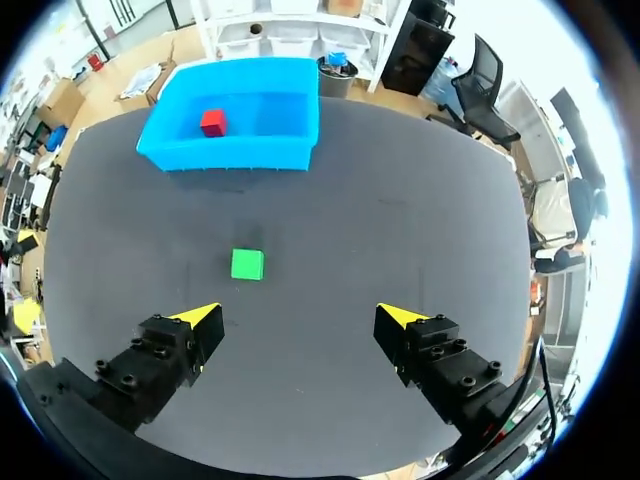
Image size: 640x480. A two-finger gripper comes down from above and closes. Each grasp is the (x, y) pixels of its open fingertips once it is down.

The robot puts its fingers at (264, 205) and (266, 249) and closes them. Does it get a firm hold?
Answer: No

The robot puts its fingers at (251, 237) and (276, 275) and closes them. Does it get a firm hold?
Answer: No

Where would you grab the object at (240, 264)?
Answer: [[228, 263], [273, 266]]

